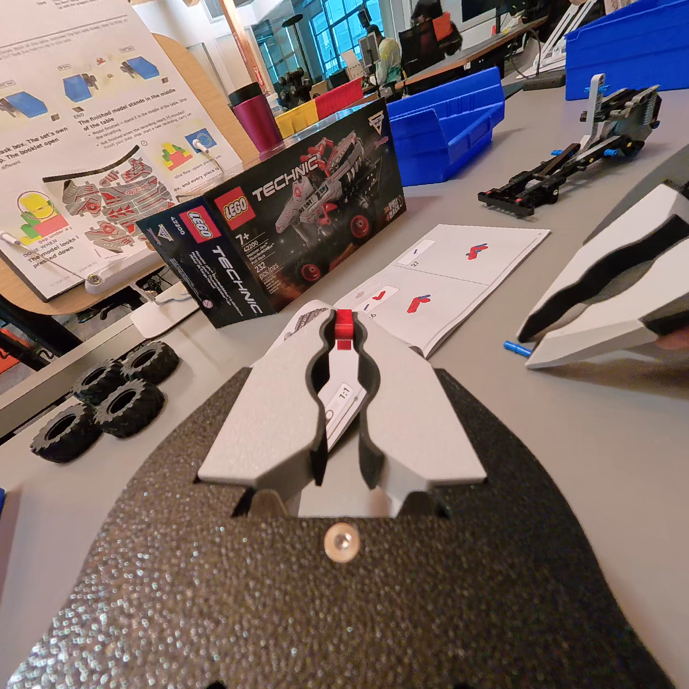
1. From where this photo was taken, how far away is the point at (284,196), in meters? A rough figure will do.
Approximately 0.31 m.
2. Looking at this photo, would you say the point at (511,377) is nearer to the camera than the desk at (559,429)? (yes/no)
no
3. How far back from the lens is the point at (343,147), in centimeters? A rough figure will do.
The point at (343,147) sits about 34 cm away.
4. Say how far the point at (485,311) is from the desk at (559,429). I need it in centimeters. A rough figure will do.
Straight line: 11 cm.
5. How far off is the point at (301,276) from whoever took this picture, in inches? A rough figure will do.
I'd estimate 14 in.
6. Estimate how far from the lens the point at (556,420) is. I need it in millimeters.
160 mm.
